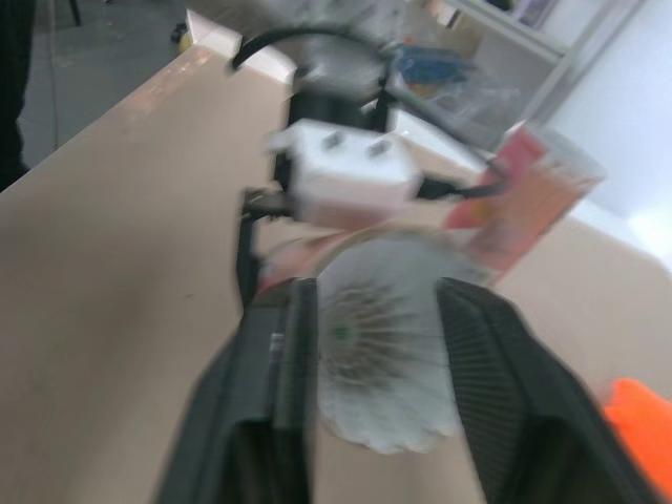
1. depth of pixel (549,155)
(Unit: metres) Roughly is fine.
0.28 metres.
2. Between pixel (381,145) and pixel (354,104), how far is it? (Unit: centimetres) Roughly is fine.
5 centimetres.
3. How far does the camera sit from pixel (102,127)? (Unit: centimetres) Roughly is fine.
35 centimetres.
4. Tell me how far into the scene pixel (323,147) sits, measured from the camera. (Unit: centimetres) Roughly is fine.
16 centimetres.
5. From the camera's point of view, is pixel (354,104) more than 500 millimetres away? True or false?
False.
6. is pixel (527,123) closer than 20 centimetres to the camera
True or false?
False.
